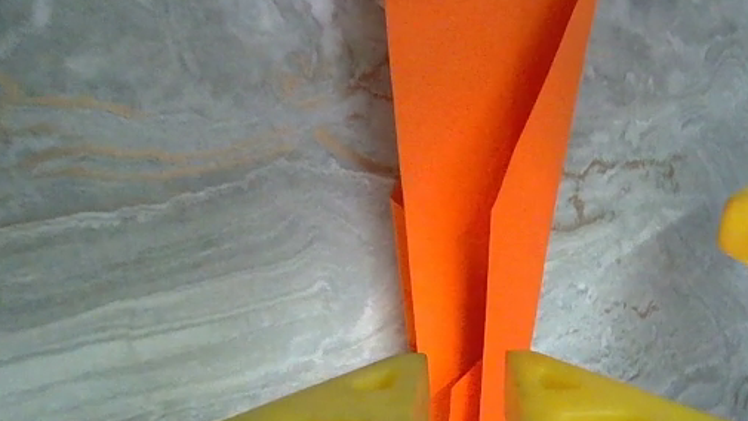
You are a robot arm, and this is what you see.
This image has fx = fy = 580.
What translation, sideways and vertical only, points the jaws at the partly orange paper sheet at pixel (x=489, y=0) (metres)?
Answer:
Right: 0.006m, then up: 0.046m.
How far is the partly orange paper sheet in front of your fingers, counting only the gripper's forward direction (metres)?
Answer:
0.079m.
